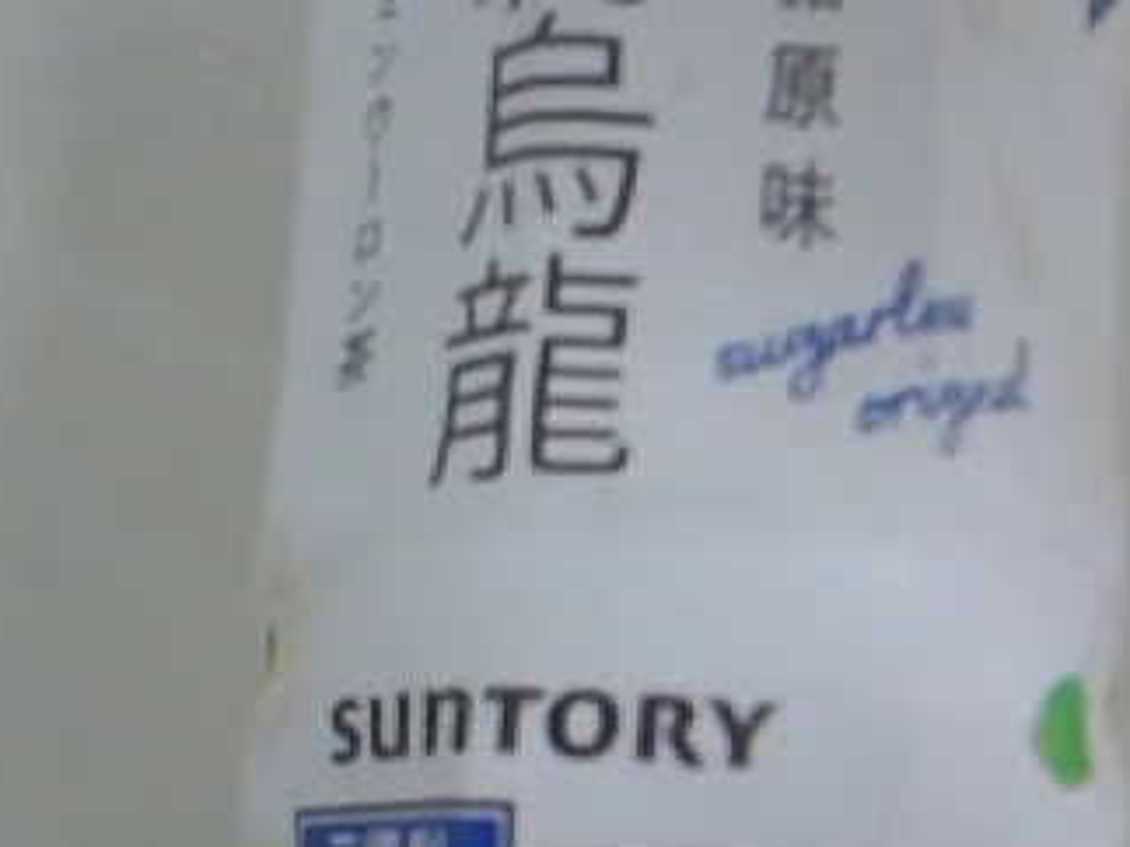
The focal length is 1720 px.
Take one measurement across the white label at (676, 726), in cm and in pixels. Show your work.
Real size ≈ 5.2 cm
Endpoints: (256, 711), (1109, 742)
Size in the image = √((1109 − 256)² + (742 − 711)²) = 854 px
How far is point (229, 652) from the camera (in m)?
0.163
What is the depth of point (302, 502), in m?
0.104
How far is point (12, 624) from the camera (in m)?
0.164
